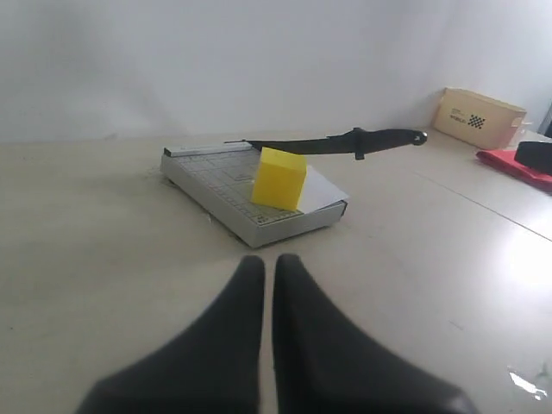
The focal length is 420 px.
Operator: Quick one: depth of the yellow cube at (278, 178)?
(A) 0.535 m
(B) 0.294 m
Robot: A
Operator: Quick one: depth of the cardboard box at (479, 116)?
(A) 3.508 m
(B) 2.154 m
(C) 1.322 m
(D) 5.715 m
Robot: C
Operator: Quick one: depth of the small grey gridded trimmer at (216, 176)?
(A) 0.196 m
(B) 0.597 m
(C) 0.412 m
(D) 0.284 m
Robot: B
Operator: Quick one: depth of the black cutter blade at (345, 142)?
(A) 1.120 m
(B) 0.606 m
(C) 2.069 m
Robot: B
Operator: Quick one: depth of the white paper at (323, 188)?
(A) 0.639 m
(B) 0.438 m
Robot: A
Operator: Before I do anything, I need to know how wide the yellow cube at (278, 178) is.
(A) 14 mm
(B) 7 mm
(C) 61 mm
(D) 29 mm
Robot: C
